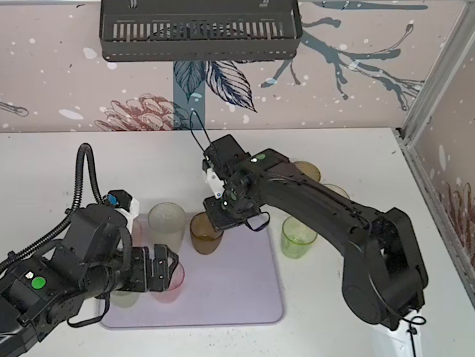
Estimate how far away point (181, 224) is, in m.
0.927
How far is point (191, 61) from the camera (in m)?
1.119
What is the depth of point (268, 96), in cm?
118.6
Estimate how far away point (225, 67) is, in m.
1.122
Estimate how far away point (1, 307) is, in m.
0.488
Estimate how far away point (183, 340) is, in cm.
88.1
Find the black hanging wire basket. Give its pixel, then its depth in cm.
(131, 30), 94.7 cm
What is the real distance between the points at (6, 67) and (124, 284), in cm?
69.5
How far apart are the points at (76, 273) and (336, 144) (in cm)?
89.9
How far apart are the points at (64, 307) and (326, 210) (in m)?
0.358
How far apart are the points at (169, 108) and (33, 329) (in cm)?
81.5
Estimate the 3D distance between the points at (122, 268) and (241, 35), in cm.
67.1
